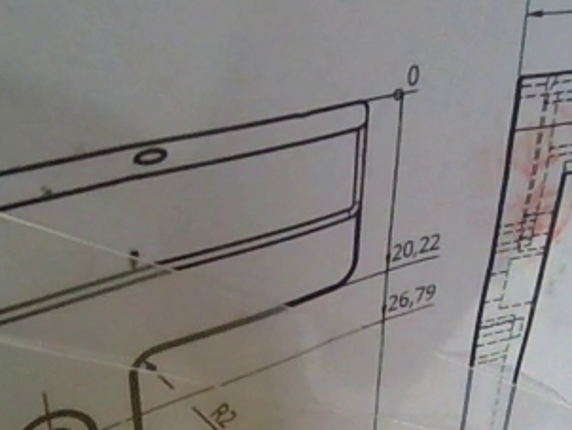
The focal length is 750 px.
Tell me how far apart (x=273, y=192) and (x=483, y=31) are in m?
0.028

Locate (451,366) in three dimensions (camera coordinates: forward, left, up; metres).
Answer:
(0.094, -0.021, -0.019)

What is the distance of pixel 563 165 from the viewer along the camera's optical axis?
9.2 centimetres

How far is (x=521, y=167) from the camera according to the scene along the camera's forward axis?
0.087 meters

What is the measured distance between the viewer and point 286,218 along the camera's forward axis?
0.236ft

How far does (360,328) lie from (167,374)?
23 mm

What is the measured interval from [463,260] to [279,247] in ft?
0.085

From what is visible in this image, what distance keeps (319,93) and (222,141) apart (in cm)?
1.0

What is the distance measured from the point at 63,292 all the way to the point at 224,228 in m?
0.015

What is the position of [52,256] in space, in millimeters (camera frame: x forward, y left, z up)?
(61, 19, -3)

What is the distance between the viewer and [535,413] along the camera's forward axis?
111 mm

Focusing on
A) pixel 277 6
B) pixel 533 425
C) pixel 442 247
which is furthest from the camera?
pixel 533 425

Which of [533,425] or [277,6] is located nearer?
[277,6]

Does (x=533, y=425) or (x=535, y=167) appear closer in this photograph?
(x=535, y=167)

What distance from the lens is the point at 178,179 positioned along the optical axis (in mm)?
64

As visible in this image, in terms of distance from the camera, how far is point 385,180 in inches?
3.01

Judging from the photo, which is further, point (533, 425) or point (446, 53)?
point (533, 425)

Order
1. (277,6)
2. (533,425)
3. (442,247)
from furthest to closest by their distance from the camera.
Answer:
(533,425), (442,247), (277,6)

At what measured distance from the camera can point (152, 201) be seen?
6.4 centimetres

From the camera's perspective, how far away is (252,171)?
0.068 m

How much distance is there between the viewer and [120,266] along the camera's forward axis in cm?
6.5

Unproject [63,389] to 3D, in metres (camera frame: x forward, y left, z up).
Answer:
(0.066, 0.020, -0.016)
